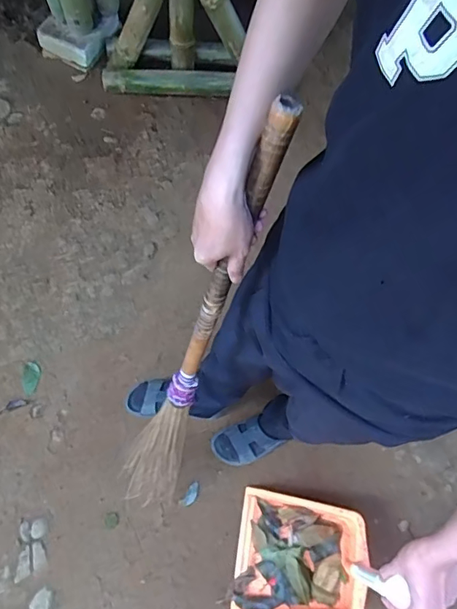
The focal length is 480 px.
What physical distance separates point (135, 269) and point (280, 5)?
1180 millimetres

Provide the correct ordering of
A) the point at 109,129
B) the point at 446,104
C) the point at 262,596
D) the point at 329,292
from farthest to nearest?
the point at 109,129
the point at 262,596
the point at 329,292
the point at 446,104

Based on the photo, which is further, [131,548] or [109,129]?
[109,129]

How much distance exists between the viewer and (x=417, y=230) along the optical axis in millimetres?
306

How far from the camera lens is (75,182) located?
5.458ft

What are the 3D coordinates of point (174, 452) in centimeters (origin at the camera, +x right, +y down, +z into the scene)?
(-11.4, 31.0, 101.6)

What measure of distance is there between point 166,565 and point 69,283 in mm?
851

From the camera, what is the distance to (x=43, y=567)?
1239mm

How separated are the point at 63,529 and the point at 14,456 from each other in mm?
242

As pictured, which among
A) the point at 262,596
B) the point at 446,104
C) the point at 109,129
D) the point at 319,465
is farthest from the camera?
the point at 109,129

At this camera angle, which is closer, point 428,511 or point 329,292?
point 329,292

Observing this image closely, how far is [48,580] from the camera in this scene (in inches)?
48.34

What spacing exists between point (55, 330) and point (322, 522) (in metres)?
0.939

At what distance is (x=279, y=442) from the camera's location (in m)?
1.337

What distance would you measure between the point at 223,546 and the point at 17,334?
847 millimetres

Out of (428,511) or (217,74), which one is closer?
(428,511)

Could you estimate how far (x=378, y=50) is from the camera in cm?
27.1

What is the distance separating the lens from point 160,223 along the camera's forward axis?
163.7 centimetres

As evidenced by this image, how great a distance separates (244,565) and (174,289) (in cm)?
80.6

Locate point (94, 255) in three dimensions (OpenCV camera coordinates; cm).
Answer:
(-43.2, -15.9, 156.2)

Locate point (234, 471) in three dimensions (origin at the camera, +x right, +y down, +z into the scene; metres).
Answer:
(0.017, 0.462, 1.341)

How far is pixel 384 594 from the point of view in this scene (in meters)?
0.703

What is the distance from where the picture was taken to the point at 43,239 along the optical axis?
1.574 m
